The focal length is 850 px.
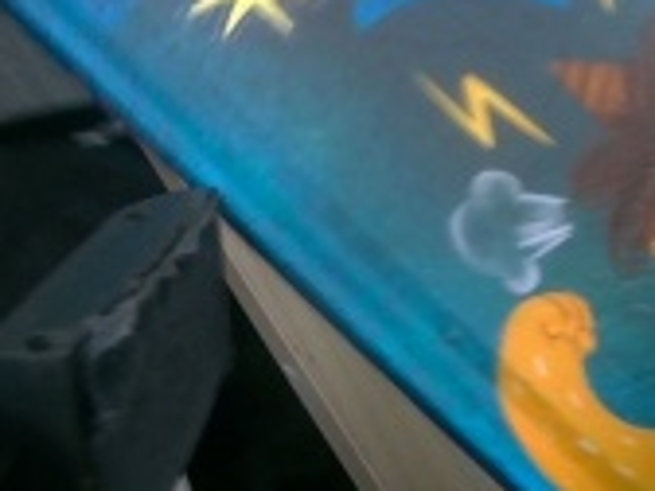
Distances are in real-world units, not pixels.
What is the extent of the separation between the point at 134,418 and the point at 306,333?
0.099 metres

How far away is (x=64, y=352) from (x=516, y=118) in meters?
0.064

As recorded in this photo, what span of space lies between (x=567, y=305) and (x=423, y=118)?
0.029 meters

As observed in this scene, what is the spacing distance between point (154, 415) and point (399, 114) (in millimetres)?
47

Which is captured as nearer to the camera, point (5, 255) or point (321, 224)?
point (321, 224)

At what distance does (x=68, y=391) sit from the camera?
0.212 ft

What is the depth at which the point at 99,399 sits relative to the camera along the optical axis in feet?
0.221

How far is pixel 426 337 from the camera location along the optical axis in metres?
0.097

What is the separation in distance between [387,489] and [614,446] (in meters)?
0.065

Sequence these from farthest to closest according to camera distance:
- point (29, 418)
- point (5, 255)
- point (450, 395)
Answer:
point (5, 255) > point (450, 395) > point (29, 418)

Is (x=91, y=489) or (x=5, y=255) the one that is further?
(x=5, y=255)

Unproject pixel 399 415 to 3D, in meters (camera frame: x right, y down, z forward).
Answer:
(0.014, 0.031, 0.160)

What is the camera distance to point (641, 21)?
0.384 feet

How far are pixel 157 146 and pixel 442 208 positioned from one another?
0.109 feet

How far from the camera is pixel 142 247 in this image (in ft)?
0.259

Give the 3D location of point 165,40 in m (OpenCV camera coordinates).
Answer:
(-0.019, -0.024, 0.101)

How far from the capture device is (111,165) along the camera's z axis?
31.1cm

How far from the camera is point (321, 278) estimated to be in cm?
9.9

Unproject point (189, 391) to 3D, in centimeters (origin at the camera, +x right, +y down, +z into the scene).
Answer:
(-1.3, 1.3, 8.3)

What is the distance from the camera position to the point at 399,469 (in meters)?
0.155

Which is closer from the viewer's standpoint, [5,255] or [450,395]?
[450,395]

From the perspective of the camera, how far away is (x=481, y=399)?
96 mm

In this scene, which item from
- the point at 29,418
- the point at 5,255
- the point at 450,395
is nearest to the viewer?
the point at 29,418
